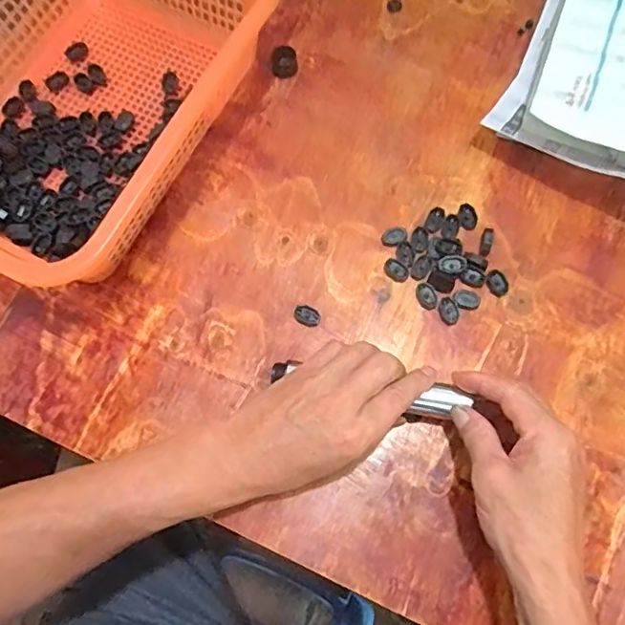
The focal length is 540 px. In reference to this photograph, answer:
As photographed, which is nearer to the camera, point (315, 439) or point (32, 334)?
point (315, 439)

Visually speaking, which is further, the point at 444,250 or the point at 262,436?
the point at 444,250

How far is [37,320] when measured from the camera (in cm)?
45.7

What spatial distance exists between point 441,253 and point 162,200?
24.9cm

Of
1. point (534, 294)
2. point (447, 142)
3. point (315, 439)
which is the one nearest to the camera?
point (315, 439)

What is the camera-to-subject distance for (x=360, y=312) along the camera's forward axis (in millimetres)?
449

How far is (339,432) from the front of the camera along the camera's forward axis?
1.142 ft

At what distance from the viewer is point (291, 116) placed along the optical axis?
0.509 m

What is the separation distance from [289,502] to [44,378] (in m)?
0.223

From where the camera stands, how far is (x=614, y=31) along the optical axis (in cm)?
44.2

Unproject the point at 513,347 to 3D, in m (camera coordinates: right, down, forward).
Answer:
(0.162, 0.028, 0.436)

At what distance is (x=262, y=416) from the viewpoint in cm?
36.9

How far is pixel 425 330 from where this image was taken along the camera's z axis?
0.442m

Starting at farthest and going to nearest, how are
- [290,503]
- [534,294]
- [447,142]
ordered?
[447,142] → [534,294] → [290,503]

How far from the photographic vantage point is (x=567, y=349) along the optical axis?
0.434m

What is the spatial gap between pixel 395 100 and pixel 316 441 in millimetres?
335

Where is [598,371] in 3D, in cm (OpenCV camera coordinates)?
(22.7, 4.7, 42.9)

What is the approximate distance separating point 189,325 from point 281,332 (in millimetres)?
77

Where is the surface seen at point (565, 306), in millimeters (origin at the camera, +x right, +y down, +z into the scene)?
(208, -5, 445)

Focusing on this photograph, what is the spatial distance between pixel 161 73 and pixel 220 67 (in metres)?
0.129

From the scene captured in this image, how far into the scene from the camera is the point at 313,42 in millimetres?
531

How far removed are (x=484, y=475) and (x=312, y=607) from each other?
75.0 cm

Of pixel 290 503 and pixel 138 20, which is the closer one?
pixel 290 503
